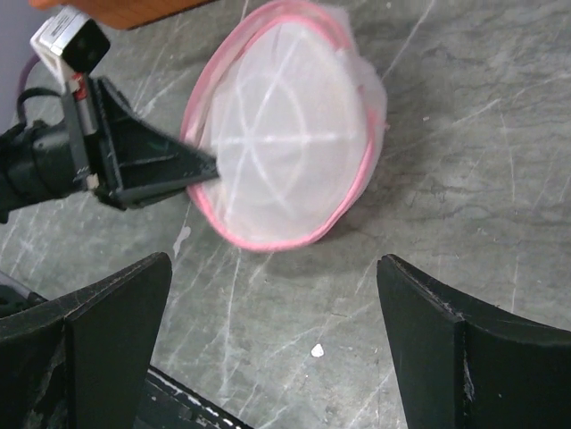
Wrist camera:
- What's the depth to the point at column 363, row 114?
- 0.218 metres.
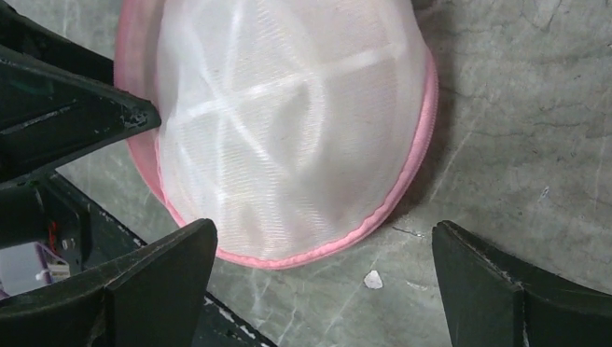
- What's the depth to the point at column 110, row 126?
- 0.214 metres.
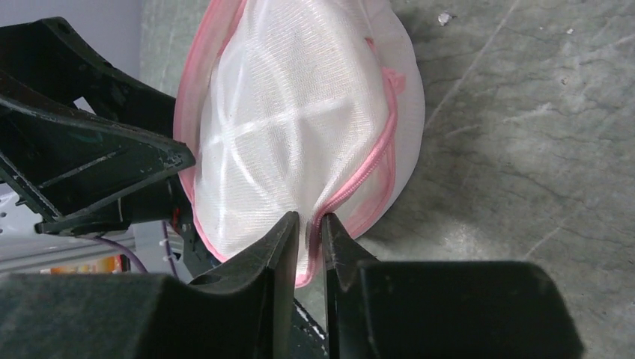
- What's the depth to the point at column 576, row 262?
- 0.127 metres.
